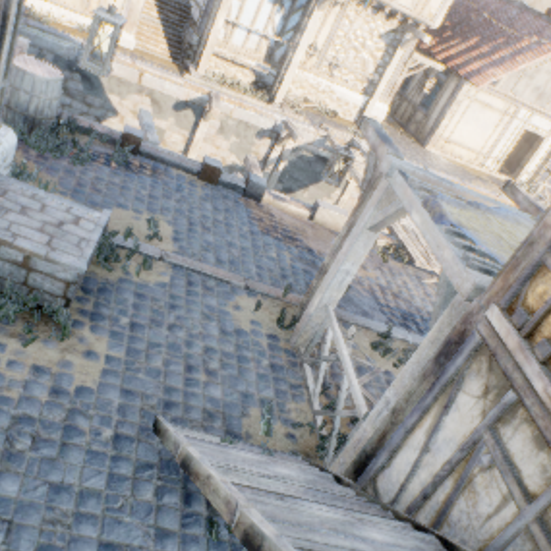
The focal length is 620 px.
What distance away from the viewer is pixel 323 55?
22.7 metres

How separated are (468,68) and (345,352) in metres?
20.5

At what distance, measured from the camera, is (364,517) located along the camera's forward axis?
14.9 feet

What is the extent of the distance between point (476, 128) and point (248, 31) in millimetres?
10947

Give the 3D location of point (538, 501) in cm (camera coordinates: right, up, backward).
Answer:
(166, -145, -390)

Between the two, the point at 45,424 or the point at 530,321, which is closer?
the point at 530,321

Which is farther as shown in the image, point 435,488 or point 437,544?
point 435,488

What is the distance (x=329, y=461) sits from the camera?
7.21 m

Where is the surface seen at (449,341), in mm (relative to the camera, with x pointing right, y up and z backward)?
(1476, -584, -5340)

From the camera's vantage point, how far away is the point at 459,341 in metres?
5.22

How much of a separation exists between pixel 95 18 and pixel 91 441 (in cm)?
405

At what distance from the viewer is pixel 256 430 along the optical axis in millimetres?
7238

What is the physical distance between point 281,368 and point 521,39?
860 inches

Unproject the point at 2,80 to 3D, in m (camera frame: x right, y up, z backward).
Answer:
(-3.57, 2.51, -8.12)

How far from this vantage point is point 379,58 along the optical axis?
23.4m

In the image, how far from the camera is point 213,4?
18.9 metres

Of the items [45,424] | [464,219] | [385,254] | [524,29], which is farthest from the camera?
[524,29]

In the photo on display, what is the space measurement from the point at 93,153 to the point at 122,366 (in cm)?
589

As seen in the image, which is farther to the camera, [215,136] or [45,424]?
[215,136]

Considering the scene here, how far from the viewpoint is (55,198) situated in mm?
8156

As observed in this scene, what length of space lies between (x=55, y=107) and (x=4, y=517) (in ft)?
26.6

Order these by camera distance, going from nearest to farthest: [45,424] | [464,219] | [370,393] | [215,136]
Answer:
[45,424] < [464,219] < [370,393] < [215,136]

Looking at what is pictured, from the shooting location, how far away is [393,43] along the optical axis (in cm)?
2319
